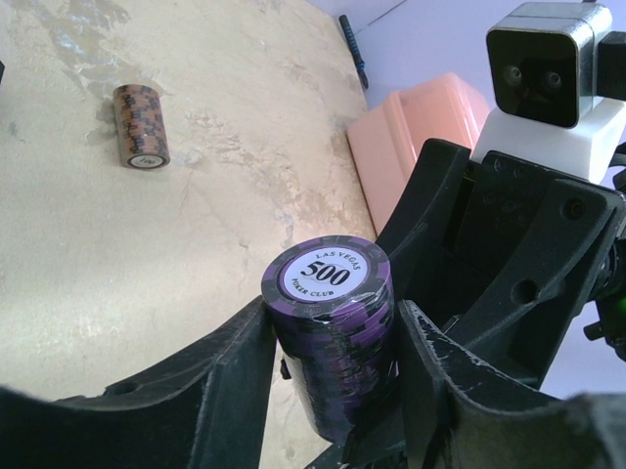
How far does pixel (102, 358) lie from the point of view of this shot? (Unit: mm)
346 millimetres

Tell me how far into the scene pixel (477, 326) sits, measured from the camera. (Unit: mm)
141 millimetres

Looking at this photo, is pixel (443, 350) farther from the camera than pixel (181, 327)? Answer yes or no.
No

Please report the distance between the lens and pixel (517, 309). (Unit: mm)
139 millimetres

